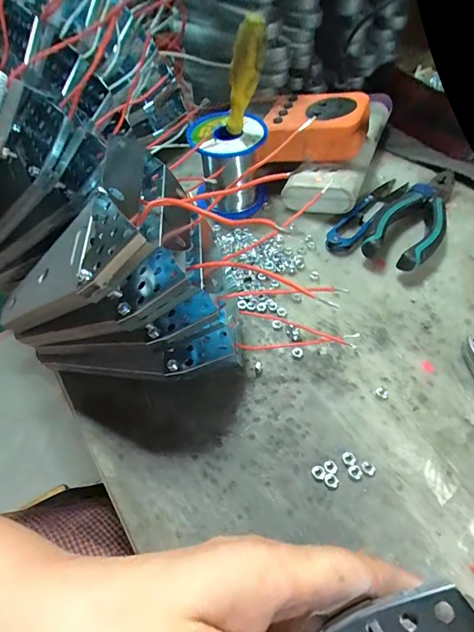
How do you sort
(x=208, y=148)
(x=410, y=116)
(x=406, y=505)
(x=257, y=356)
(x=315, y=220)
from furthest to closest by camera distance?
(x=410, y=116), (x=315, y=220), (x=208, y=148), (x=257, y=356), (x=406, y=505)

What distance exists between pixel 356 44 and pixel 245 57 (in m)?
0.219

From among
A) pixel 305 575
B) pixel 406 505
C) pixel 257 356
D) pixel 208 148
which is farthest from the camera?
pixel 208 148

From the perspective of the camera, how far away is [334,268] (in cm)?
31.2

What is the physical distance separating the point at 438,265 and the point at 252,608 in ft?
0.893

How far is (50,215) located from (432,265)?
28.2 centimetres

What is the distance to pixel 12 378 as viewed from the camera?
1064 millimetres

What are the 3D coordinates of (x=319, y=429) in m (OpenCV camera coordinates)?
(0.049, 0.067, 0.234)

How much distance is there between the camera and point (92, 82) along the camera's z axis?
303 millimetres

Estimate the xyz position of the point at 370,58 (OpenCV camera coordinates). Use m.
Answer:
(0.144, -0.278, 0.427)

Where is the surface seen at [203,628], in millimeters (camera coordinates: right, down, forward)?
(-10, 92, 116)

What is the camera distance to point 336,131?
0.319 meters

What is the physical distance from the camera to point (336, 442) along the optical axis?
0.228m

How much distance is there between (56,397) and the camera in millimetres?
1079

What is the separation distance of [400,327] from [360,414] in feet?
0.247

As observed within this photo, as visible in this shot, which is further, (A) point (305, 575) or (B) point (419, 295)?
(B) point (419, 295)

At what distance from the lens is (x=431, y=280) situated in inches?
11.77

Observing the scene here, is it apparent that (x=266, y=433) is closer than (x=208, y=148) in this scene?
Yes

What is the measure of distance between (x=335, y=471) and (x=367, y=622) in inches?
3.66

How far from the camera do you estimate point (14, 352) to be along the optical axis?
1.028 metres

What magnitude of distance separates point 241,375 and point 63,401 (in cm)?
97.4

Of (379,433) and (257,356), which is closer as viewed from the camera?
(379,433)

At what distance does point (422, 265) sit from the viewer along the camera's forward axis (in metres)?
0.305
